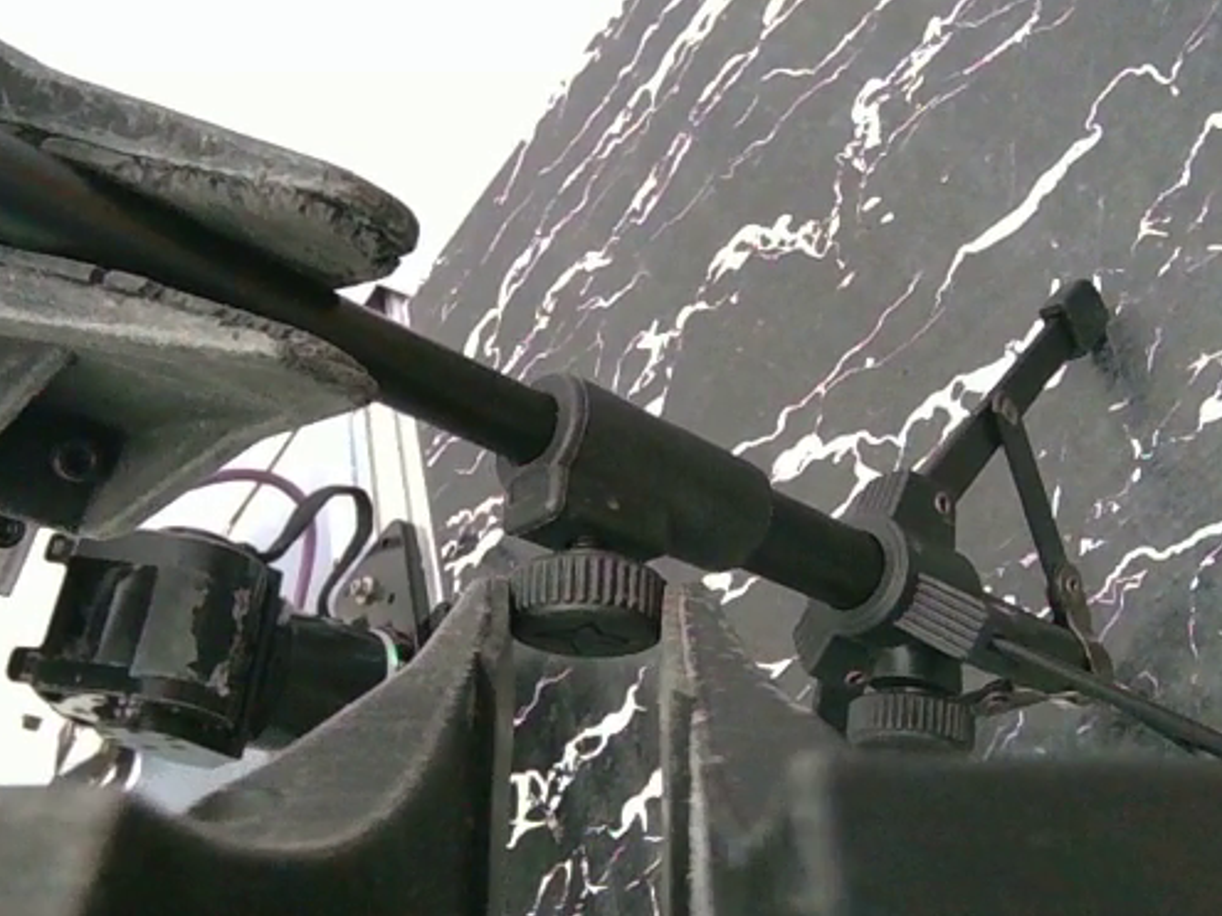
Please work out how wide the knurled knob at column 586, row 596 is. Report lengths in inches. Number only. 0.7
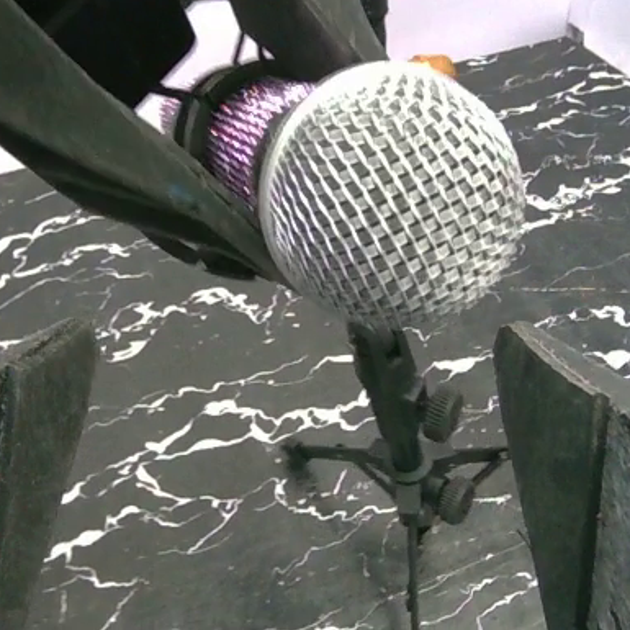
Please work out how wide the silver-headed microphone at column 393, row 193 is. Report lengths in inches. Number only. 1.9
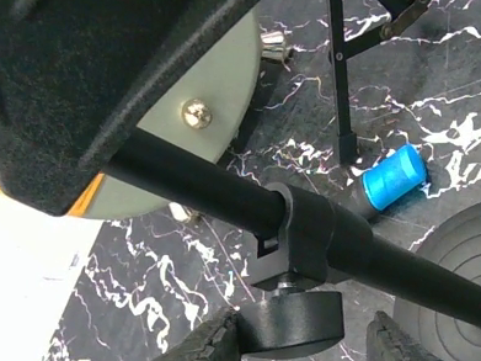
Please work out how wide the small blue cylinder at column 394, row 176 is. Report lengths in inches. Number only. 0.9
